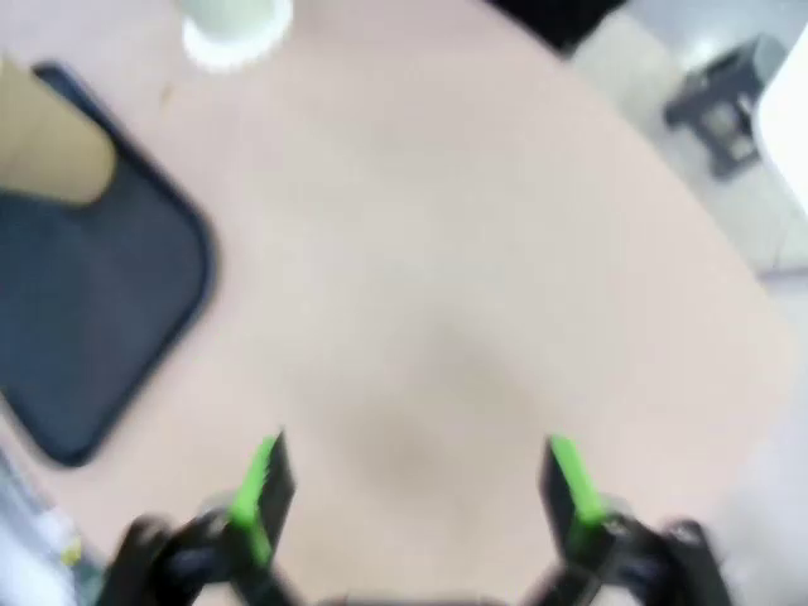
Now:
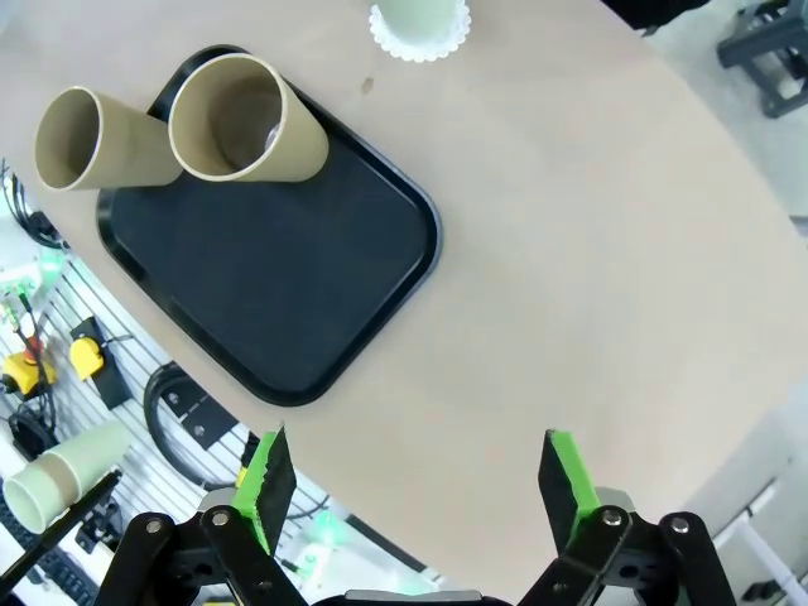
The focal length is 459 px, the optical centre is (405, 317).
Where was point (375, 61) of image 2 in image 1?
[180, 67]
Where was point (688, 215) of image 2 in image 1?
[571, 240]
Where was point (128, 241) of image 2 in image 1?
out of view
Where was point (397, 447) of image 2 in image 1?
hidden
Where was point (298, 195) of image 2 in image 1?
[82, 219]
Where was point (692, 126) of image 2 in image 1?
[577, 125]
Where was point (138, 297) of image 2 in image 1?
out of view
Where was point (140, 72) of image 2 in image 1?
out of view
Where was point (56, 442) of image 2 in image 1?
out of view
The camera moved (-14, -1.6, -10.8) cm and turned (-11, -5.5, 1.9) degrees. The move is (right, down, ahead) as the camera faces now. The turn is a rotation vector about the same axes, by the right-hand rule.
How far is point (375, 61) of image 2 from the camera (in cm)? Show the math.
Same point in image 1: (180, 67)
Lens distortion: too large to triangulate
Estimated depth ≈ 39.2 cm
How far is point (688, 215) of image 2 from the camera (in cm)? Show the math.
Same point in image 1: (571, 240)
Lens distortion: too large to triangulate
Estimated depth ≈ 39.8 cm
